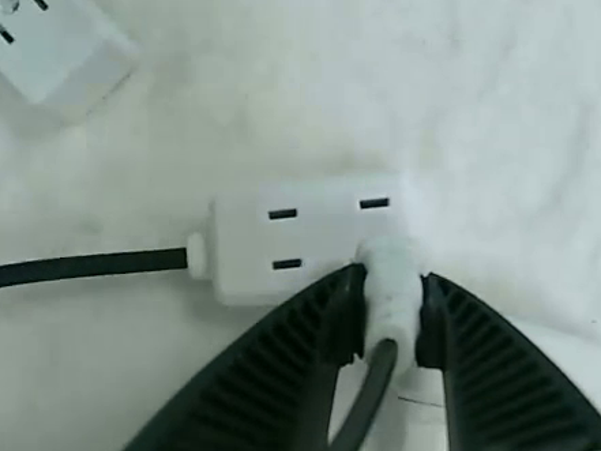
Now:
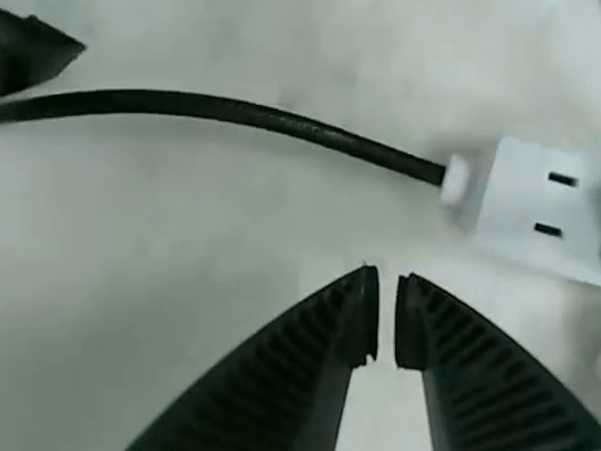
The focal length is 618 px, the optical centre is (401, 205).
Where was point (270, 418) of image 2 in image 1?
on the gripper
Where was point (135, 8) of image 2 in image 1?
out of view
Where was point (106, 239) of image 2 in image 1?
out of view
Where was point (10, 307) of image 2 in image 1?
out of view
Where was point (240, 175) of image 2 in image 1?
[19, 350]
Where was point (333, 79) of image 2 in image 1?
[74, 230]
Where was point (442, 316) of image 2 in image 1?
on the gripper
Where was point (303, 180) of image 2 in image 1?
[76, 332]
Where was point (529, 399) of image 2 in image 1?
on the gripper
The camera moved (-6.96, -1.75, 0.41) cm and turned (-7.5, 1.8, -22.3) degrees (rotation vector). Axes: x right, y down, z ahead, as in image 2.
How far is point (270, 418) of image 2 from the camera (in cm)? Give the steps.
In image 1: it moves with the camera, so can't triangulate
Estimated depth ≈ 9.0 cm
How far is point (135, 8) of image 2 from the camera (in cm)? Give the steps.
In image 1: out of view, so can't triangulate
Estimated depth ≈ 16.2 cm
